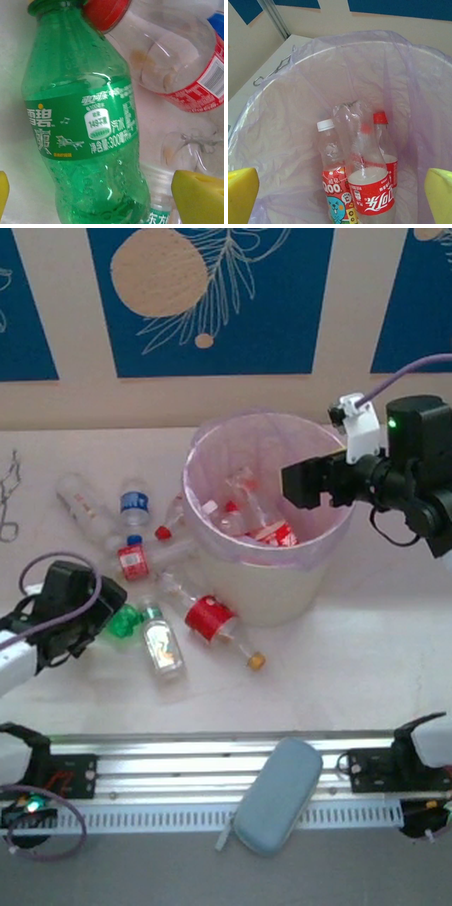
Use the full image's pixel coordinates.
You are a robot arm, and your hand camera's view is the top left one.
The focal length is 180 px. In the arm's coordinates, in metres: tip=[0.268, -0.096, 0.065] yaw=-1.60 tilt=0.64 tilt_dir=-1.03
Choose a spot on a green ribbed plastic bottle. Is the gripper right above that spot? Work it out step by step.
Green ribbed plastic bottle: at (81, 135)
Where the gripper would land: (89, 179)
Gap right in the picture ≈ -0.007 m
Gap up in the picture ≈ 0.025 m
Picture right, in the arm's axes = (cos(yaw), sin(yaw)) = (cos(-1.60), sin(-1.60)) = (-0.029, -1.000)
Picture up, in the arm's axes = (-sin(yaw), cos(yaw)) = (1.000, -0.029)
Move = gap right × picture right + gap up × picture up = -0.007 × (-0.029, -1.000) + 0.025 × (1.000, -0.029) = (0.025, 0.006) m
Target = tip + move = (0.268, -0.096) + (0.025, 0.006) = (0.293, -0.090) m
Distance to move = √(0.025² + 0.006²) = 0.026 m
Lined up (within 0.02 m)? 0.026 ≥ 0.02, so no
